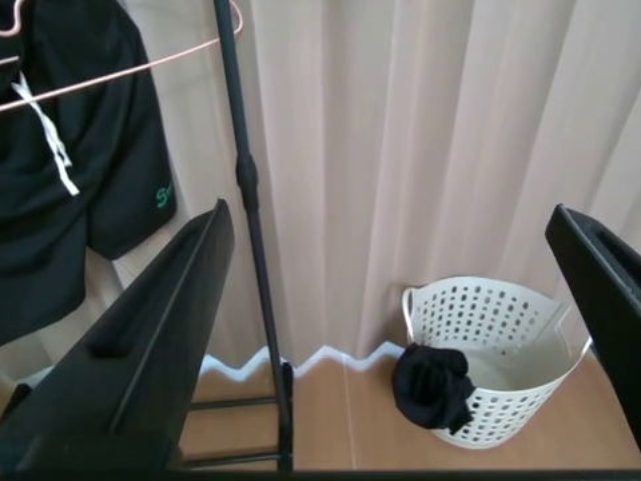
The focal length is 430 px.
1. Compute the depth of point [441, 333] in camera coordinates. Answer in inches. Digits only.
51.9
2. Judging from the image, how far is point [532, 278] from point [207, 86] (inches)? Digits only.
38.1
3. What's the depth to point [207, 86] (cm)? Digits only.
85.2
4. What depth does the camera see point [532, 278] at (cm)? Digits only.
118.0
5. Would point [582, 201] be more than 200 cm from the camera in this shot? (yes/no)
no
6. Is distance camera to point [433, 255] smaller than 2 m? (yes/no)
yes
